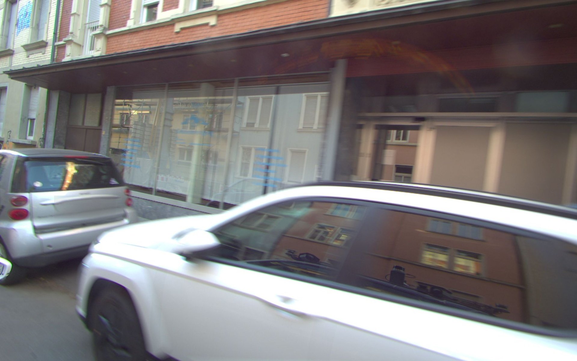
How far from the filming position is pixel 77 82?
846 centimetres

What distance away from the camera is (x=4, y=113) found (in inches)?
481

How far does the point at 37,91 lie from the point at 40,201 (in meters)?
11.0

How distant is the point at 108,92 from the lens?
27.8 feet

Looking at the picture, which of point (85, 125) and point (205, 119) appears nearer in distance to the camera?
point (205, 119)

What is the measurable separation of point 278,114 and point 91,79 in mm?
5524

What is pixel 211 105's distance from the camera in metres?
7.17

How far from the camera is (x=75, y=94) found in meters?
10.1

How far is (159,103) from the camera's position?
8.25 m

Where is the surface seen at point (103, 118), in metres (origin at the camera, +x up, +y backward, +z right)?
(1.95, -8.58, -5.40)

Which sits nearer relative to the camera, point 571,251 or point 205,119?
point 571,251

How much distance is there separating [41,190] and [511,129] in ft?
23.2

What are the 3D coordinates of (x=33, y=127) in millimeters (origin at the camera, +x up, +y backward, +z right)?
(2329, -11753, -10166)

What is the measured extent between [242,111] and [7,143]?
1130cm

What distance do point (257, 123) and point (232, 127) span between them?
1.89 ft

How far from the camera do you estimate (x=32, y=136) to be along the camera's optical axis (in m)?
11.7

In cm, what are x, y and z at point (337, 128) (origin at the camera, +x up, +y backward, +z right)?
(92, -471, 77)

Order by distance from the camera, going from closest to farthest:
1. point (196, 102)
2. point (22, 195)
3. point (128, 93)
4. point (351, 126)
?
point (22, 195) → point (351, 126) → point (196, 102) → point (128, 93)

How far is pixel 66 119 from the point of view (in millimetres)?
10310

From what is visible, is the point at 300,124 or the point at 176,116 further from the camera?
the point at 176,116

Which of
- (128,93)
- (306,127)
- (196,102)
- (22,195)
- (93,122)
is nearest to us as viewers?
(22,195)

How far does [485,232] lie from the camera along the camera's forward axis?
46.9 inches

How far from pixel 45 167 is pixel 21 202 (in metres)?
0.47
